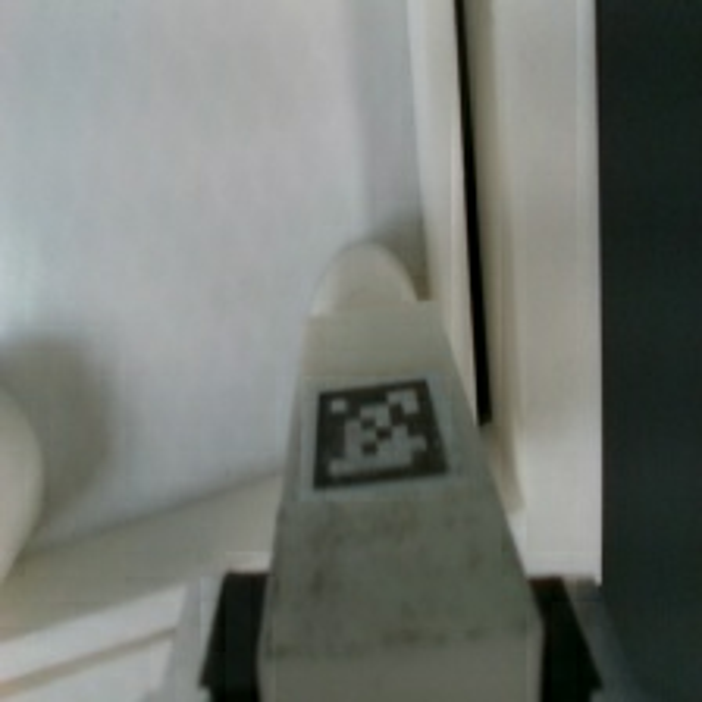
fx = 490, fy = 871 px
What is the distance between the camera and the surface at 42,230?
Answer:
0.128 meters
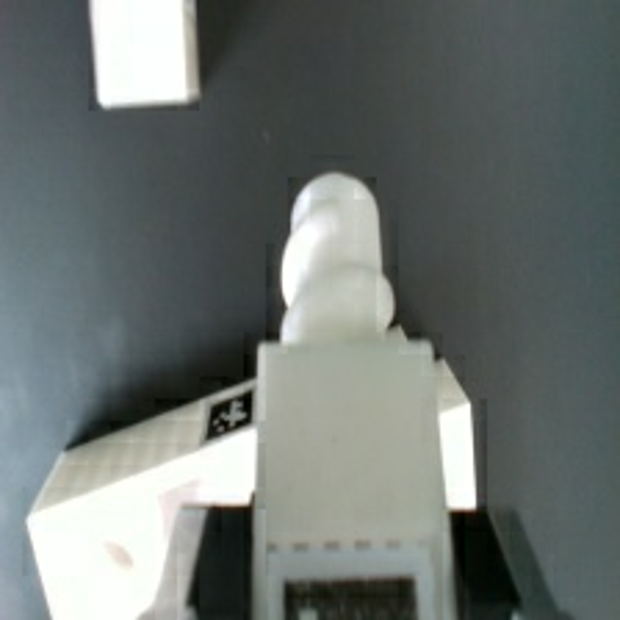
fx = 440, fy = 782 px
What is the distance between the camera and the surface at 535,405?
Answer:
0.224 meters
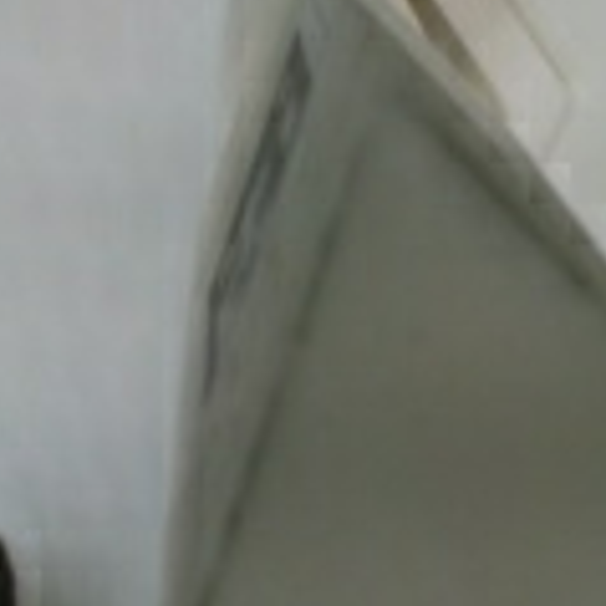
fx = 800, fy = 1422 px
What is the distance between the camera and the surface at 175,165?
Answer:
0.139 meters
